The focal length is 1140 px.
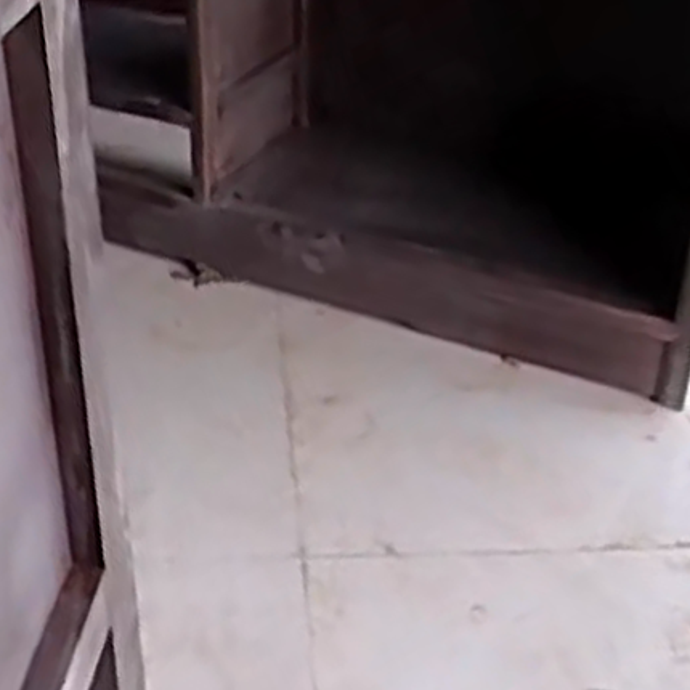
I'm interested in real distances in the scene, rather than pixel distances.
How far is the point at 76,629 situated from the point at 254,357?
1038mm

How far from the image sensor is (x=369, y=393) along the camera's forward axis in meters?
1.53

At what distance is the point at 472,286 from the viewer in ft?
5.08

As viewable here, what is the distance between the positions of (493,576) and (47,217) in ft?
2.92

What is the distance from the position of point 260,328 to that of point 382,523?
1.314ft

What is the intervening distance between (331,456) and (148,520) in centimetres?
25.0

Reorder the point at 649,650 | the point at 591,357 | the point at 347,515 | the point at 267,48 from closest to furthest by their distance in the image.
1. the point at 649,650
2. the point at 347,515
3. the point at 591,357
4. the point at 267,48

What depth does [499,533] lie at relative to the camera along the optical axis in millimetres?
1352

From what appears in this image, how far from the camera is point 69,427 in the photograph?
1.771 feet

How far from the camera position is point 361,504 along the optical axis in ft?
4.50

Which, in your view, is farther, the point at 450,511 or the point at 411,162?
the point at 411,162

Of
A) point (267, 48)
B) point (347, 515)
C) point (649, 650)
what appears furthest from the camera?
point (267, 48)

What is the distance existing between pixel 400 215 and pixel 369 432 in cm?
29.4

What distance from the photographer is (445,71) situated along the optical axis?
5.748ft

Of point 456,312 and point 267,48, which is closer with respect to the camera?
point 456,312

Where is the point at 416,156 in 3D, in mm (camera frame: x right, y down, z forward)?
(115, -305, 1845)

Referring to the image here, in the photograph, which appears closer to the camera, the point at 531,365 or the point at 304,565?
the point at 304,565

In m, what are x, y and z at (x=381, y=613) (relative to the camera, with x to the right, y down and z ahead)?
(0.034, 0.274, 1.225)

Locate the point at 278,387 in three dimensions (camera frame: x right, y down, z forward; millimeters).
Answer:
(-89, 55, 1524)

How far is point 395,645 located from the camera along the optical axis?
1193 millimetres

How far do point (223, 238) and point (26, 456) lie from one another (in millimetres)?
1200

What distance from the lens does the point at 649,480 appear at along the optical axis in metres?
1.42

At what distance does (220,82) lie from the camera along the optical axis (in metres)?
1.60
